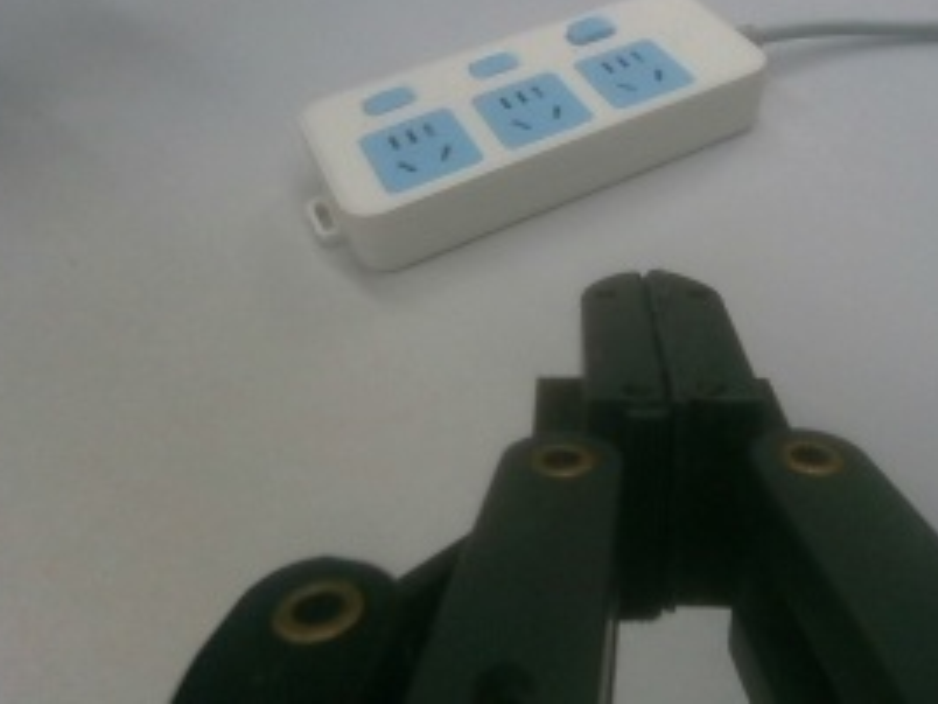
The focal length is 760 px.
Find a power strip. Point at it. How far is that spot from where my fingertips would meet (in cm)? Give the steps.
Where the fingertips would meet: at (635, 342), depth: about 11.2 cm
Power strip: at (467, 141), depth: about 25.5 cm
Ahead = object depth - fingertip depth = 25.5 - 11.2 = 14.3 cm
Right of the fingertips: about -4.5 cm
Down from the fingertips: about -5.7 cm
Distance = sqrt(ahead^2 + right^2 + down^2) = sqrt(14.3^2 + (-4.5)^2 + (-5.7)^2) = 16.0 cm
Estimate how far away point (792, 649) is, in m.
0.07
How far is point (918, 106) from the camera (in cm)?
30.7
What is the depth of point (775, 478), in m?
0.07
